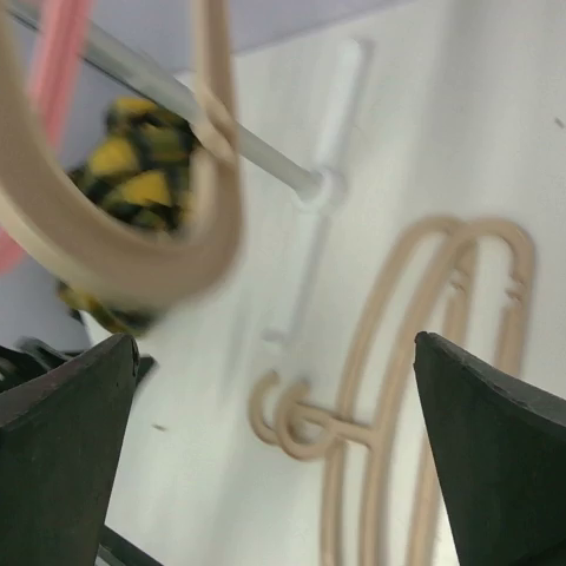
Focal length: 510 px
Prompt: Is the beige hook at pixel 453,264 leftward or rightward of the gripper?
Response: Right.

Prompt: How far is it, along the gripper's heading, from the fingertips to the beige hook at pixel 453,264?
Response: 22.6 cm.

